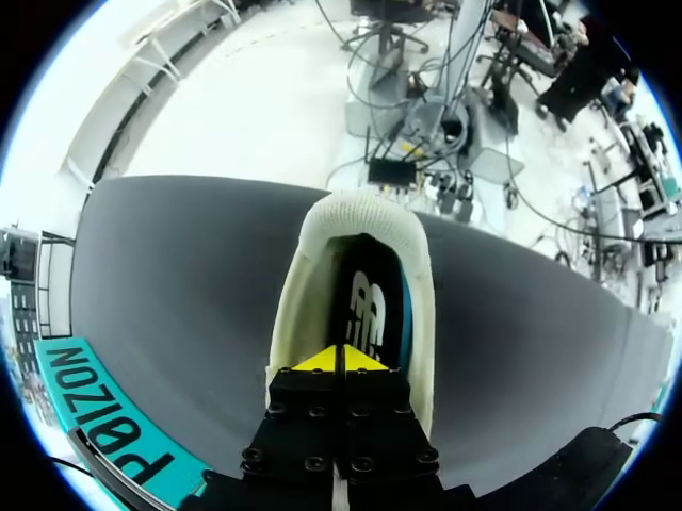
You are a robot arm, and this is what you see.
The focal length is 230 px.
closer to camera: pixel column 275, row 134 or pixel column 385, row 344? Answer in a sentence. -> Looking at pixel column 275, row 134 and pixel column 385, row 344, what sits nearer the lens is pixel column 385, row 344.
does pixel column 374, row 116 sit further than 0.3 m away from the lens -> Yes.
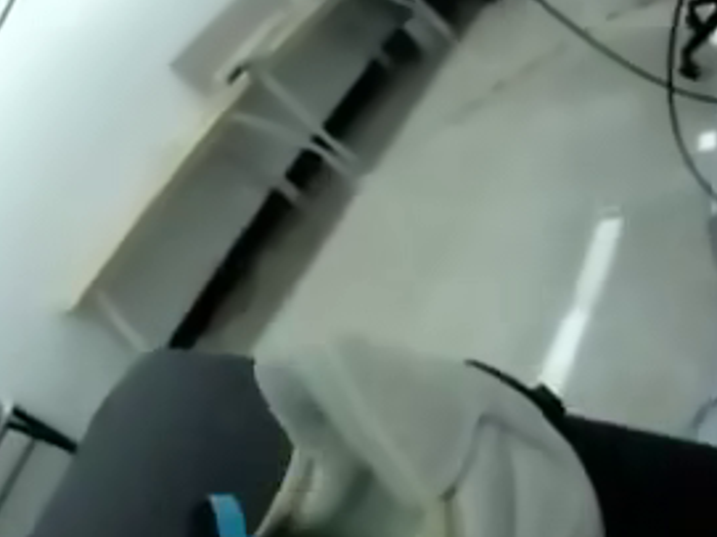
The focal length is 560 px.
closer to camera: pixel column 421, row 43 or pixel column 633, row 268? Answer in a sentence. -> Looking at pixel column 421, row 43 and pixel column 633, row 268, what sits nearer the lens is pixel column 633, row 268.
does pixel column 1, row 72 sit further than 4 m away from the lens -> No.
